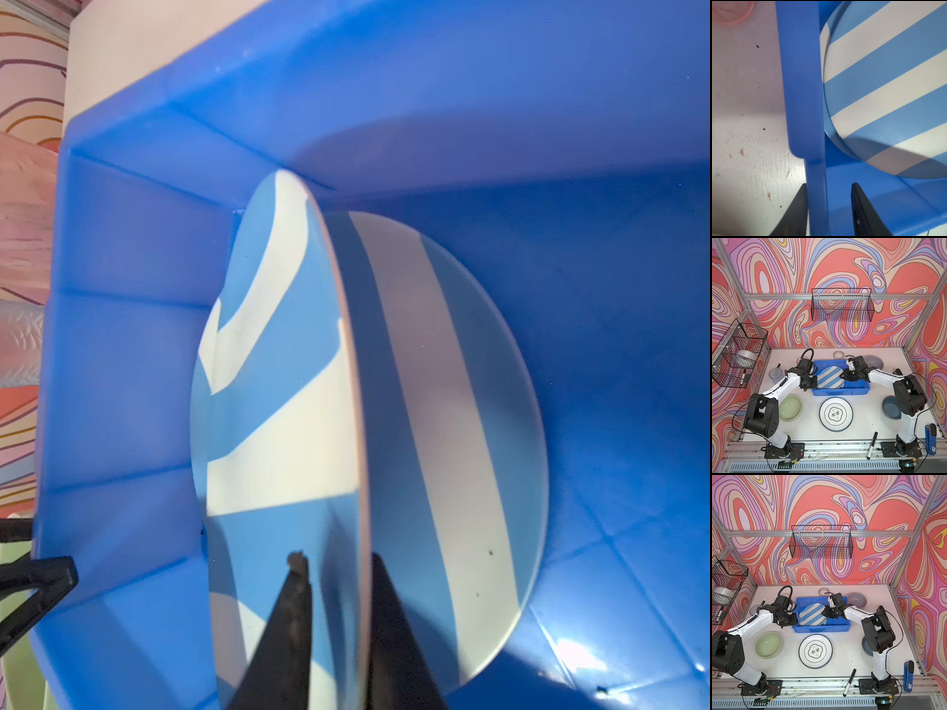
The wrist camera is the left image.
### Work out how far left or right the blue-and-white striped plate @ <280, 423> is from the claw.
left by 1.5 centimeters

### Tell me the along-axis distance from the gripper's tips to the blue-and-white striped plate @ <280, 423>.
3.6 centimeters

